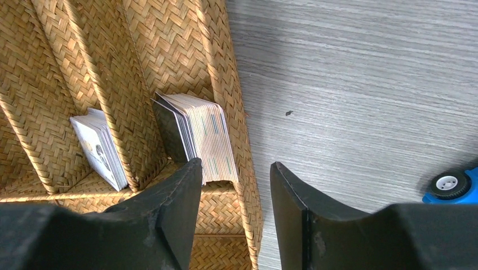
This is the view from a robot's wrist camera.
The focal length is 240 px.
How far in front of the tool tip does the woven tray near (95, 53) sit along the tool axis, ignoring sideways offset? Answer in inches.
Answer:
Something like 2.5 inches.
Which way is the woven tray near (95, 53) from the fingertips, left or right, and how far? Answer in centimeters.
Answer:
9.5 centimeters left, roughly.
